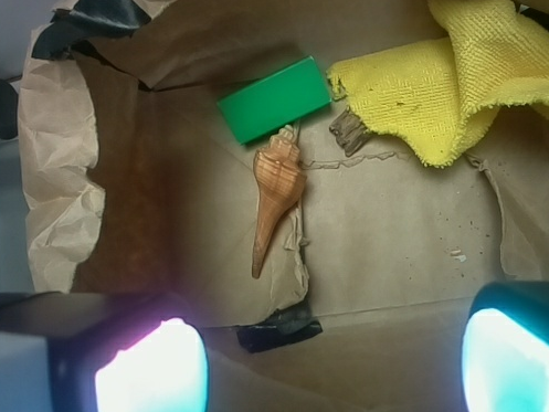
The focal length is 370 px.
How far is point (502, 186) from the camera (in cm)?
21.6
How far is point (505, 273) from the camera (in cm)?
20.2
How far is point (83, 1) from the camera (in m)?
0.120
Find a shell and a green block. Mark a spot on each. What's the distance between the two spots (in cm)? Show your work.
Shell: pixel (278, 196), depth: about 19.5 cm
Green block: pixel (274, 98), depth: about 20.9 cm
Offset in the image plane: about 5.6 cm
Depth offset = 20.9 - 19.5 = 1.4 cm
Straight-line distance = sqrt(offset in the image plane^2 + depth offset^2) = sqrt(5.6^2 + 1.4^2) = 5.8 cm
